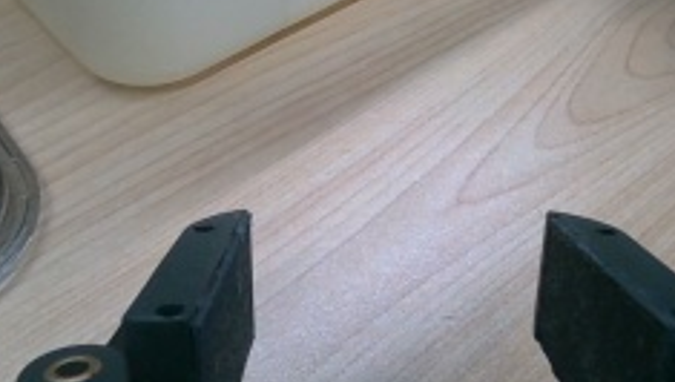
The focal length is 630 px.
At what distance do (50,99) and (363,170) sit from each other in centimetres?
9.5

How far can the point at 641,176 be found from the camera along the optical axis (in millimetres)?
161

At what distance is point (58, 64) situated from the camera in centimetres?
19.2

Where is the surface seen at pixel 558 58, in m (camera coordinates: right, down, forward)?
(0.068, -0.040, 0.193)

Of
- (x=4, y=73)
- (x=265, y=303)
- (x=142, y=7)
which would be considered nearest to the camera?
(x=265, y=303)

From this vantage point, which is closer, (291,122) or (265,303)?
(265,303)

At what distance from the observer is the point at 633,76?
187 millimetres

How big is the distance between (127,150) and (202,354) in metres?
0.110

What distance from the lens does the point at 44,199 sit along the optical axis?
0.517ft

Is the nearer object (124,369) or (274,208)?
(124,369)

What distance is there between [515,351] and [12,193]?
0.408 ft

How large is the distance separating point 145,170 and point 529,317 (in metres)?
0.102

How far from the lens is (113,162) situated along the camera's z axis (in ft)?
0.544

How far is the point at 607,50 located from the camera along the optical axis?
0.642 ft

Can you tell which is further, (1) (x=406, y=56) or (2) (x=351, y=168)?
(1) (x=406, y=56)

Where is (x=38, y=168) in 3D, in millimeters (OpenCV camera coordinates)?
(-79, -6, 165)

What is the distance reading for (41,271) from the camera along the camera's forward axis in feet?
0.470

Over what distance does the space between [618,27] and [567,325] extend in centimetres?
14.6

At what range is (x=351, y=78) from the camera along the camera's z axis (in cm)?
18.7

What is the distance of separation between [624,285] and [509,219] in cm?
7.8

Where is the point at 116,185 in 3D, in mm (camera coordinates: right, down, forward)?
(-57, -1, 161)

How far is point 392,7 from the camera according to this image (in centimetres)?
21.1

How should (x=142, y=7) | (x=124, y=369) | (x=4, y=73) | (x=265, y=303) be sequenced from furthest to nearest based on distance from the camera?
(x=4, y=73)
(x=142, y=7)
(x=265, y=303)
(x=124, y=369)
